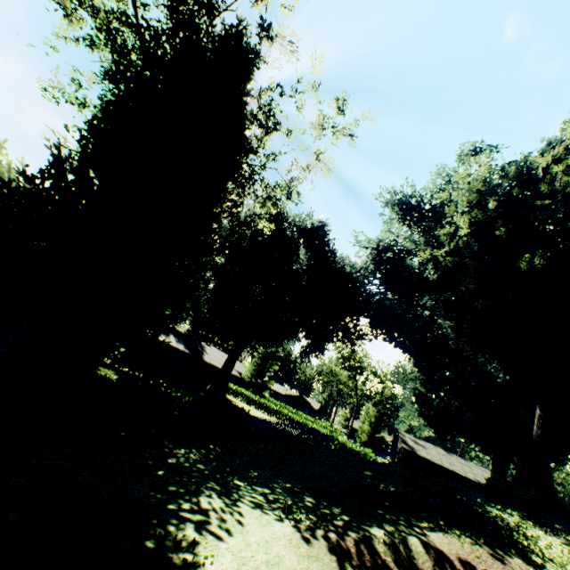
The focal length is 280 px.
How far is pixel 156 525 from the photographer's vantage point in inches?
229

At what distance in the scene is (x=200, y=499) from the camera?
7.78m

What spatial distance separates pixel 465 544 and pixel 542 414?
13.9 meters

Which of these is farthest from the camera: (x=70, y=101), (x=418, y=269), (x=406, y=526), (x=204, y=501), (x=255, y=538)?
(x=418, y=269)

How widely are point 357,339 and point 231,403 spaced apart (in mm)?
17243

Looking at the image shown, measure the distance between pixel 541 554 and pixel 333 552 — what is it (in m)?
8.72

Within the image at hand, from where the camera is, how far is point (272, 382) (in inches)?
2717

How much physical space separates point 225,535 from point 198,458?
6758 mm

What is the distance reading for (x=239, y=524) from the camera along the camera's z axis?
6.95m

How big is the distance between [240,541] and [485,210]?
2443 centimetres

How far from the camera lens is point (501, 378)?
21156 millimetres

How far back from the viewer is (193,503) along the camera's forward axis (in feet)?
24.2

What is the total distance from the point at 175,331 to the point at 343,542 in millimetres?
37457

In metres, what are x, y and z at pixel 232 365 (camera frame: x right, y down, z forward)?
(-6.93, 10.54, 37.28)

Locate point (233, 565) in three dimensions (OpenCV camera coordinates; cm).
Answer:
(-95, 521, 530)

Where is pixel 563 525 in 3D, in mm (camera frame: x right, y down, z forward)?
(13664, 11784, 13992)

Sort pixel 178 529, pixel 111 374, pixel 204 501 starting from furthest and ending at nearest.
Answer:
pixel 111 374 > pixel 204 501 > pixel 178 529

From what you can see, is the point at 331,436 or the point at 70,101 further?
the point at 331,436

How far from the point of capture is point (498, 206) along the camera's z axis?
22688 mm

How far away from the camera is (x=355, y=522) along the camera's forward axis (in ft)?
30.1

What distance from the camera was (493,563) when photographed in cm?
898

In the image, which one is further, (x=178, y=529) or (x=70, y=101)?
(x=70, y=101)

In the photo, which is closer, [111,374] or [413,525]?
[413,525]
